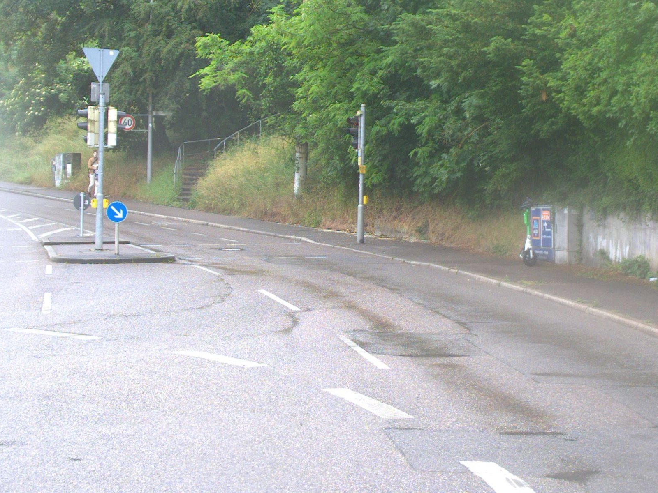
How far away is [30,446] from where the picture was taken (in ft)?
29.8

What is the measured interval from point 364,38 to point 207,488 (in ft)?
95.7

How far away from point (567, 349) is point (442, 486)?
7333 millimetres

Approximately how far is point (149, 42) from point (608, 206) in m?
29.7

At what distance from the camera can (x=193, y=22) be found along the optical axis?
51763mm

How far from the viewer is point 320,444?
9.15m

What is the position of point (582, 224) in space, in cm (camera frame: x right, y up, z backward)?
(479, 40, -2656)

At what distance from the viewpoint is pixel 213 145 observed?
55.1 metres

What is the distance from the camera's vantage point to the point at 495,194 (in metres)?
32.5

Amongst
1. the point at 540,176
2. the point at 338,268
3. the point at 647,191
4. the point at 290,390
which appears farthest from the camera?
the point at 540,176

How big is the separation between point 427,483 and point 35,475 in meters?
2.24

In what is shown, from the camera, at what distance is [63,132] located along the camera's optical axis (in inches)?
2639

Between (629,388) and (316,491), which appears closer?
(316,491)

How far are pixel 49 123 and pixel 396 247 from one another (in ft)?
129

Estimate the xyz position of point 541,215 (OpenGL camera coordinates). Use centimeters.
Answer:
(402, 58, -2661)

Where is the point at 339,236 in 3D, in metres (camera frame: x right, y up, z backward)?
(0.27, 0.26, -35.61)

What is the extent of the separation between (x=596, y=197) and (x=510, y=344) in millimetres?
11480

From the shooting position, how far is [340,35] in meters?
34.3

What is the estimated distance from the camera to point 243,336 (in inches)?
618

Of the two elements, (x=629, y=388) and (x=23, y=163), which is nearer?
(x=629, y=388)

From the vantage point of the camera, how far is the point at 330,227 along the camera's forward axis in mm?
38439

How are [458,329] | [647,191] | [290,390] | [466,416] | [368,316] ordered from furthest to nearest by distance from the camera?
[647,191], [368,316], [458,329], [290,390], [466,416]

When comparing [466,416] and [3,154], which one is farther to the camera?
[3,154]
